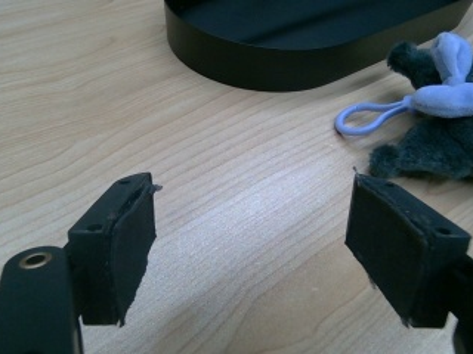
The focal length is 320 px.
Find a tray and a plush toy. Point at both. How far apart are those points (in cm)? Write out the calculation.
Tray: pixel (241, 33), depth ~ 25.0 cm
Plush toy: pixel (470, 139), depth ~ 14.9 cm
Gap across the image ~ 13.9 cm
Depth gap = 25.0 - 14.9 = 10.1 cm
Straight-line distance = sqrt(gap across the image**2 + depth gap**2) = sqrt(13.9**2 + 10.1**2) = 17.2 cm
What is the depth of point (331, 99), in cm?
20.8
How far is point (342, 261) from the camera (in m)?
0.14
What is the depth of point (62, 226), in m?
0.14
